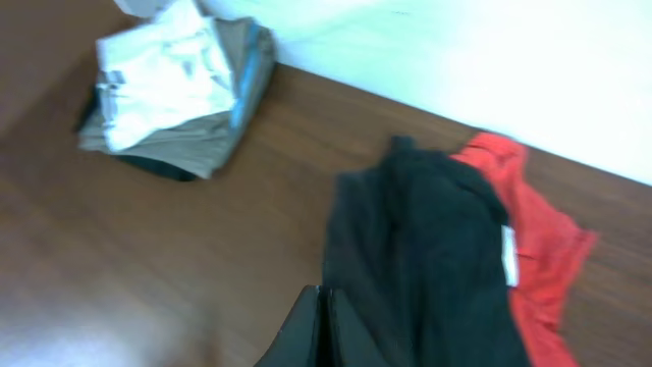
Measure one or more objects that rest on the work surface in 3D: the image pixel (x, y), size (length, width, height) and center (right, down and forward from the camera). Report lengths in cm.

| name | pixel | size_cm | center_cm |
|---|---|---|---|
| folded clothes stack | [189, 150] | [31.9, 26.5, 7.6] | [-27.0, -15.1, 54.6] |

